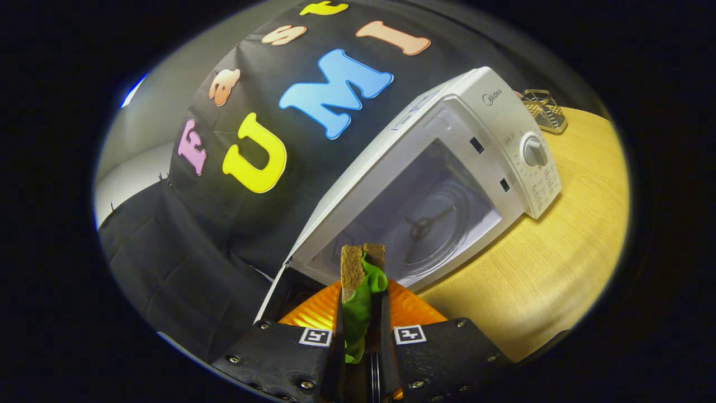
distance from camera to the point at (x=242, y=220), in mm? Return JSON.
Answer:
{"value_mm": 742}
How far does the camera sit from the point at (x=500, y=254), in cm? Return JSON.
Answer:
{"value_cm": 21.0}
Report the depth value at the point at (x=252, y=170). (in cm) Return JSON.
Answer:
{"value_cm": 64.7}
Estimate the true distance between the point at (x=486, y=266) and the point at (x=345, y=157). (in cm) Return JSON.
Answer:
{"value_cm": 54.8}
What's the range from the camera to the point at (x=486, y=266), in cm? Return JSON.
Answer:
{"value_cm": 21.8}
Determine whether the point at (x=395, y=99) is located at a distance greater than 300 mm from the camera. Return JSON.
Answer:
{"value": true}
